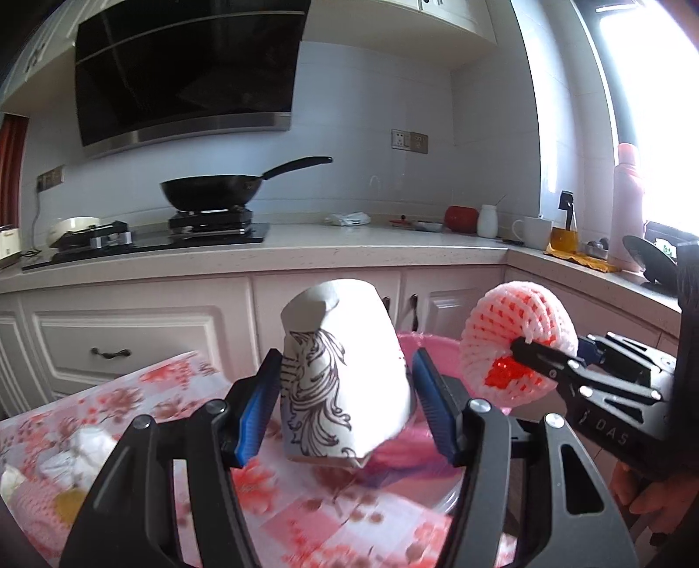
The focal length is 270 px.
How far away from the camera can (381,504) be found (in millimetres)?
210

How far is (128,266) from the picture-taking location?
1.218ft

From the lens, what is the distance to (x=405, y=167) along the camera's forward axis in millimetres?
1056

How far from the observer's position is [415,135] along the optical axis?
102.1cm

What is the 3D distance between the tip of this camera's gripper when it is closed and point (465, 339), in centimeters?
9.2

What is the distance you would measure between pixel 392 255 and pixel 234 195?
429 mm

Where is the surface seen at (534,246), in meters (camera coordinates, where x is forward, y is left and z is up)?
(0.633, -0.532, 0.117)

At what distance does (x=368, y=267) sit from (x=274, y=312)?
0.657ft

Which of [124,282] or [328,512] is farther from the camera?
[124,282]

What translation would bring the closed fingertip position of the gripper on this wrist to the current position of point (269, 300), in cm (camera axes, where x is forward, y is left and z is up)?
(36.1, 14.8, 1.0)

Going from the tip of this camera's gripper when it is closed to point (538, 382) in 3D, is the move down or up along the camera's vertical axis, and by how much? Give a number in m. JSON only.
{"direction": "down", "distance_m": 0.027}

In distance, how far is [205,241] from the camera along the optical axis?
518 mm

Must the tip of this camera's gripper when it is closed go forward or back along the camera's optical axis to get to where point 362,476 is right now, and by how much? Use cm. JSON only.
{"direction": "forward", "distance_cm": 11.3}

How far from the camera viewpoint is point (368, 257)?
19.16 inches

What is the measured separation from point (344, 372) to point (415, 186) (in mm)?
1146

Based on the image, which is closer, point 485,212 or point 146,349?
point 146,349

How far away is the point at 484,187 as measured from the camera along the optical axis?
0.930 metres

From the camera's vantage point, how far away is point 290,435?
7.8 centimetres

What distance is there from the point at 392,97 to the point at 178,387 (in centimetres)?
123.8

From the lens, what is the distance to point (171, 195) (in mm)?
559

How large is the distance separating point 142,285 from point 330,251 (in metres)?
0.374

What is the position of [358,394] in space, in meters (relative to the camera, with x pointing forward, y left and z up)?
(0.082, -0.003, -0.034)

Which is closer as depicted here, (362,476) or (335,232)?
(362,476)

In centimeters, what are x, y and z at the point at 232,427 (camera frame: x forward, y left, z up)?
(6.9, 3.6, -4.3)

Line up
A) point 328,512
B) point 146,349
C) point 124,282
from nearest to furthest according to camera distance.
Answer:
point 328,512 → point 124,282 → point 146,349

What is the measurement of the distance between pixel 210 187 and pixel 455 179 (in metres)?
1.025

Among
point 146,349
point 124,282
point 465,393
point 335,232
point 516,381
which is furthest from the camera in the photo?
point 335,232
